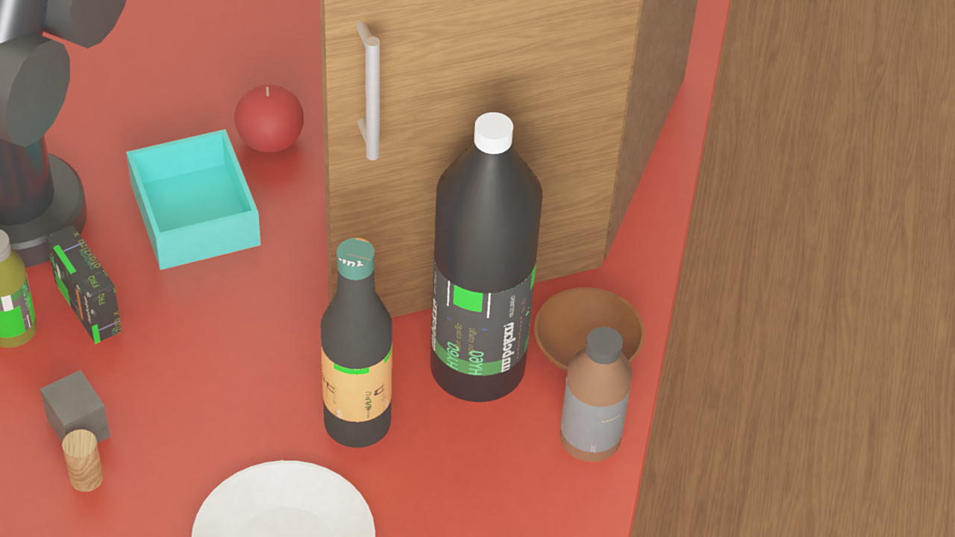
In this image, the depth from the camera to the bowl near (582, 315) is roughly 1.77 m.
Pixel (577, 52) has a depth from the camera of 1.58 m.
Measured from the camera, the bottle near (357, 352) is 1.57 m away.
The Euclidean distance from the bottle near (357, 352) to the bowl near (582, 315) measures 0.28 m.
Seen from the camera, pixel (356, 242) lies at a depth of 1.53 m.
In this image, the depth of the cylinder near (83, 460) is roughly 1.60 m.
